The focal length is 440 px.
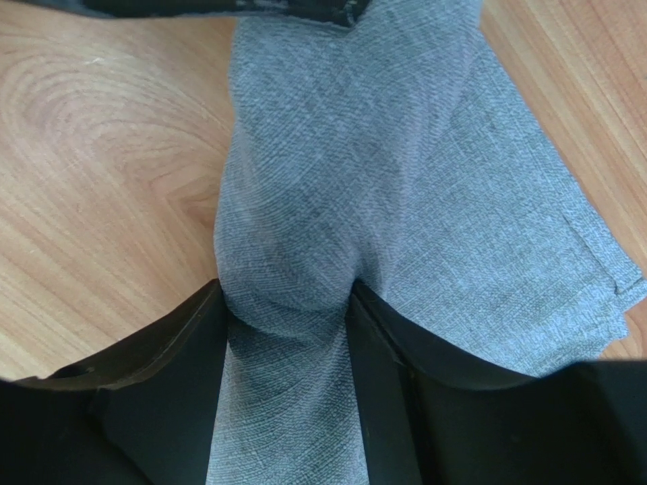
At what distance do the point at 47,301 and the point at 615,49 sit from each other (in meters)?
0.21

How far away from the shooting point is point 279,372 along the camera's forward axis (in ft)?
0.47

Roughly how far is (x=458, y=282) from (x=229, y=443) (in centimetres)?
10.1

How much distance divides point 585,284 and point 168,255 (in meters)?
0.15

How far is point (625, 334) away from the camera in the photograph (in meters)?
0.18

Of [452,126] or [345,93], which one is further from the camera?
[452,126]

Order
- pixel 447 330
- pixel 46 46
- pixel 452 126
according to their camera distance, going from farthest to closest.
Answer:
pixel 447 330 → pixel 452 126 → pixel 46 46

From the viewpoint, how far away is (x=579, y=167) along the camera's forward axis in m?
0.16

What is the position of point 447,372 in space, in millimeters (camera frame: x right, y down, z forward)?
(20, 21, 74)

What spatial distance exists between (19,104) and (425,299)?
14.6cm

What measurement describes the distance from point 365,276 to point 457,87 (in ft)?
0.21

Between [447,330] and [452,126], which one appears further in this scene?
[447,330]

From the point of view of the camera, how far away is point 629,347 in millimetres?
193

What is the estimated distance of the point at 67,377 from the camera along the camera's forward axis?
0.221ft

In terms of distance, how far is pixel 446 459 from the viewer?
6.2 cm

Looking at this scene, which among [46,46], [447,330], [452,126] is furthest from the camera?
[447,330]

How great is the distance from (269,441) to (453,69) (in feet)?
0.44

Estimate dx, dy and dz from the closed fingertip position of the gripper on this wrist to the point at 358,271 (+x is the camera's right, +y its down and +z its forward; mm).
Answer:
(23, -7, -10)

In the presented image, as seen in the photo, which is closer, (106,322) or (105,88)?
(105,88)

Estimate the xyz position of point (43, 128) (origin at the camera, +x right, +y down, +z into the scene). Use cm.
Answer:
(-8.4, -3.4, 12.3)

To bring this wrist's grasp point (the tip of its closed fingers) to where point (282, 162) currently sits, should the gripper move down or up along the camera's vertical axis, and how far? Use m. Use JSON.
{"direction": "up", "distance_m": 0.039}

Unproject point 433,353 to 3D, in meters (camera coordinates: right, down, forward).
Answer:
(0.021, 0.021, 0.085)

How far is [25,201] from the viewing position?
5.06 inches

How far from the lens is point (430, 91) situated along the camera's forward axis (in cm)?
12.7

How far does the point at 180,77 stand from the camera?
0.12 m

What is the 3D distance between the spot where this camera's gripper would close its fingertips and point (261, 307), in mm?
16

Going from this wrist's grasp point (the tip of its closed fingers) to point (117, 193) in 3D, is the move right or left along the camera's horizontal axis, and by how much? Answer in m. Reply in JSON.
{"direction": "left", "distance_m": 0.053}
